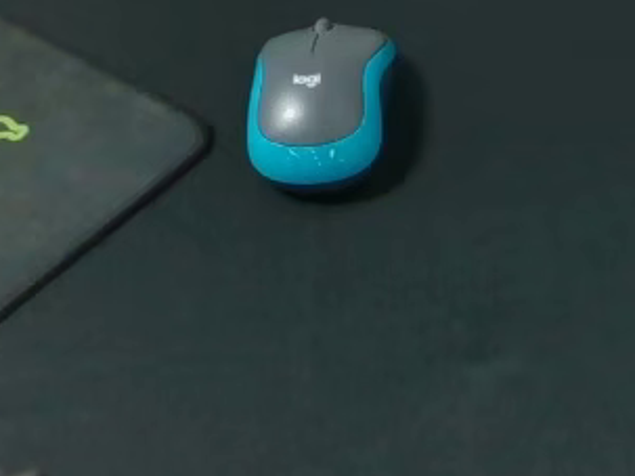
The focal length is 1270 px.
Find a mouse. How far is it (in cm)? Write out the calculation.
Pixel: (317, 99)
Opposite edges: (250, 95), (385, 115)
Span in the image = √((385 - 250)² + (115 - 95)²) = 136 px
Actual span ≈ 5.5 cm
Depth = focal length × actual span / span in the image = 1270 × 5.5 / 136 = 51.4 cm
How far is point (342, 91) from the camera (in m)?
0.499
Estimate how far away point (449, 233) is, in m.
0.488
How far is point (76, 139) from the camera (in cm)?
54.0
